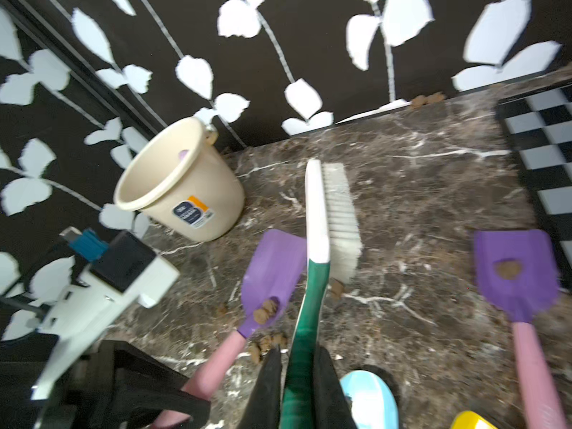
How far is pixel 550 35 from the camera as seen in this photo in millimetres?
373

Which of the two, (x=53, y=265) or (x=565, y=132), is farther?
(x=53, y=265)

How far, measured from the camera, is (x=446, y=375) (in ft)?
0.823

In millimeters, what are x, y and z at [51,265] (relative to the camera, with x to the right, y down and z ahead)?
(-569, 116, 602)

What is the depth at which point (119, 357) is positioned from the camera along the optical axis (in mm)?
181

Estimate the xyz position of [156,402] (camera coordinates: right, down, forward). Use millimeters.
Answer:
(-87, 118, 162)

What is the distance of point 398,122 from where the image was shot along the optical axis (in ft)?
1.581

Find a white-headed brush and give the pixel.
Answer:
[325,216]

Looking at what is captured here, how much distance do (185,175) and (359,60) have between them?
1.304ft

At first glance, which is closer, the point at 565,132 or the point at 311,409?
the point at 311,409

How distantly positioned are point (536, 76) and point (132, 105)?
0.962m

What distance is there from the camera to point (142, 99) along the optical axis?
2.353 ft

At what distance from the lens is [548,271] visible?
9.54 inches

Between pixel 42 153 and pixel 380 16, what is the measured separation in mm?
796

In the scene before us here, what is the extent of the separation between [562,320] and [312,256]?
0.994 ft

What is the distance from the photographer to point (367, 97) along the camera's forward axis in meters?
0.537

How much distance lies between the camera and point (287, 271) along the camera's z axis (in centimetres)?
23.9

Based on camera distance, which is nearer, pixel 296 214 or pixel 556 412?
pixel 556 412
